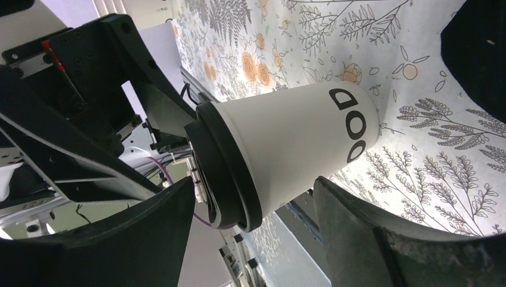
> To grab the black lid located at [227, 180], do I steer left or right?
left
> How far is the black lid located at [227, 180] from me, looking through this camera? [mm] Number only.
135
